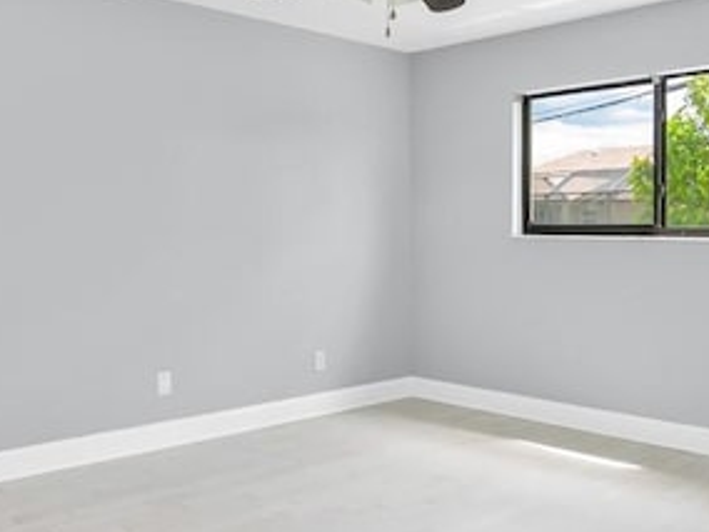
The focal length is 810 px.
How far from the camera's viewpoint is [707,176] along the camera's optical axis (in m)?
4.34

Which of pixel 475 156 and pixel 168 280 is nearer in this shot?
pixel 168 280

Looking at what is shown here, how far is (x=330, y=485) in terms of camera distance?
3.72 m

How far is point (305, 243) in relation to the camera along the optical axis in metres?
5.10

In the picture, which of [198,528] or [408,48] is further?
[408,48]

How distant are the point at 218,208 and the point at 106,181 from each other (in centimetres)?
69

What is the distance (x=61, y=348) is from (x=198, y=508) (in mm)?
1157

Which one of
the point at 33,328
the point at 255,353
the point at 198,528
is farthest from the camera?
the point at 255,353

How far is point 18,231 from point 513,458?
2665 millimetres

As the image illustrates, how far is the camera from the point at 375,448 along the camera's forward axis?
4.35m

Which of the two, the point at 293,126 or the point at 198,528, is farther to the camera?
the point at 293,126

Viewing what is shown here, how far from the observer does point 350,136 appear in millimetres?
5337

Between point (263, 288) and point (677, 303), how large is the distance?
92.5 inches

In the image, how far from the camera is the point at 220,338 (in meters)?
4.67

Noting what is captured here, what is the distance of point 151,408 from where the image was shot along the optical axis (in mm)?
4385

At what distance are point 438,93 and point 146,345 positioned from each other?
2606 millimetres

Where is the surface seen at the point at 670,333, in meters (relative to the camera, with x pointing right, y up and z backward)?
(1.72, -0.36, -4.37)

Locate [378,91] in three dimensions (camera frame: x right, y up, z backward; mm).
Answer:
(166, 1196, -5498)

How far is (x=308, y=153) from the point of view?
201 inches

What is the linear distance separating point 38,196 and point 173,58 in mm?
1068

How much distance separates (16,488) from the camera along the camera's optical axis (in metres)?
3.75

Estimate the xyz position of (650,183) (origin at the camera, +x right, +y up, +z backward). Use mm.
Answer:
(1692, 474, -4571)

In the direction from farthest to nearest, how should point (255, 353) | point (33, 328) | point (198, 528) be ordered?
point (255, 353) → point (33, 328) → point (198, 528)
